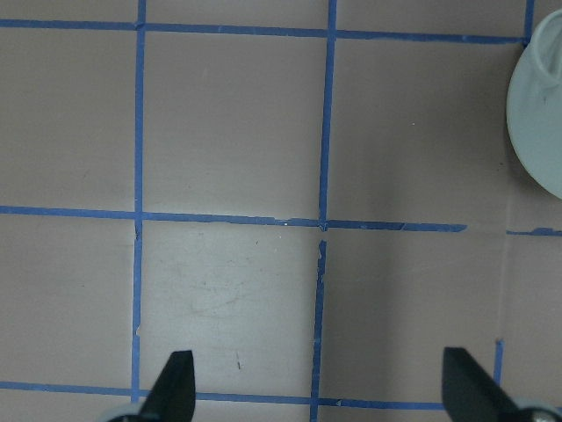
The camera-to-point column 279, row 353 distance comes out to 539 mm.
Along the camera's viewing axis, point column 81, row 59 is 514 mm out.
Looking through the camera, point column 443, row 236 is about 526 mm away.
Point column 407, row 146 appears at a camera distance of 518 mm.
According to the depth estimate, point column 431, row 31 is 506 mm from the camera.
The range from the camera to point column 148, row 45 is 512 mm.
